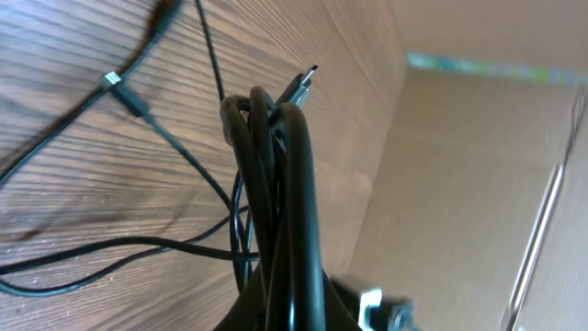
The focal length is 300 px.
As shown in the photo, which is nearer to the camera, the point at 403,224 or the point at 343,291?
the point at 343,291

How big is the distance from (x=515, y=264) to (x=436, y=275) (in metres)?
0.20

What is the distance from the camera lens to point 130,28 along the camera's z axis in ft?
0.67

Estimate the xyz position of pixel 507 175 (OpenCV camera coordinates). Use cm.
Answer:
(57.0, 2.4, 79.3)

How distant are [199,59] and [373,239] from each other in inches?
31.85

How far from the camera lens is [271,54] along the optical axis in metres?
0.34

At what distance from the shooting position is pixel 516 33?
2.068 ft

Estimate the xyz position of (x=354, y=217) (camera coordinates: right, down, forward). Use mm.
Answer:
(167, 144, 840)

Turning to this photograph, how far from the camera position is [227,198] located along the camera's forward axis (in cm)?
34.0

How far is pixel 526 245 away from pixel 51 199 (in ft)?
3.17

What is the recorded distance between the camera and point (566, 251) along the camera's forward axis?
73.1 cm

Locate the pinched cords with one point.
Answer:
(287, 211)

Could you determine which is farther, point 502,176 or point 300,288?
point 502,176

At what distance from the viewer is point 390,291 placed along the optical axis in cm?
89.0

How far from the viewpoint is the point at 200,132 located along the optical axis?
281 millimetres

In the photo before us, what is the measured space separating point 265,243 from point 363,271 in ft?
3.06

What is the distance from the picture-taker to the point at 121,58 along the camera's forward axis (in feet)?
0.67

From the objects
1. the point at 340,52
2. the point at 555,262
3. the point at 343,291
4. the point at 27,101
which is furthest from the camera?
the point at 555,262
